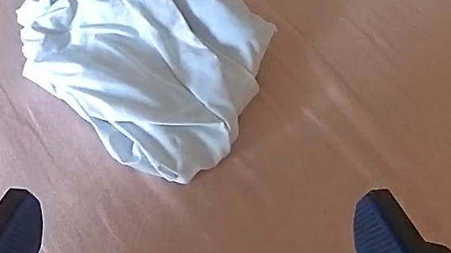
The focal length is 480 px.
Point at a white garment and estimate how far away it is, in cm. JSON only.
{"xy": [156, 58], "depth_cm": 38.9}
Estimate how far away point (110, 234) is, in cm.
34.4
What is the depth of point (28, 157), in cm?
37.6
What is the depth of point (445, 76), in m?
0.43
